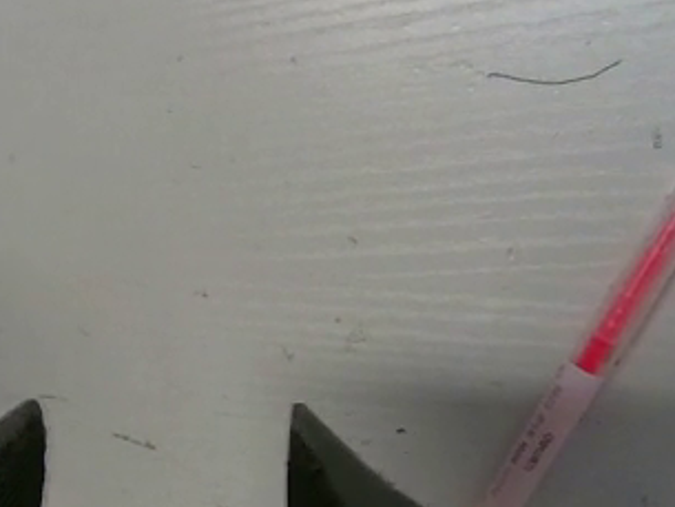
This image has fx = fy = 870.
So how far away from us is the thin pink pen located at x=594, y=350 in this picture? Use m. A rough figure will do. 0.21 m
Say how far the surface at x=510, y=122 is from the surface at x=222, y=377. Use m. A rough figure will do. 0.11 m
how much farther is the surface at x=140, y=461 compared to the surface at x=510, y=122
Use m. A rough figure will do. 0.06 m
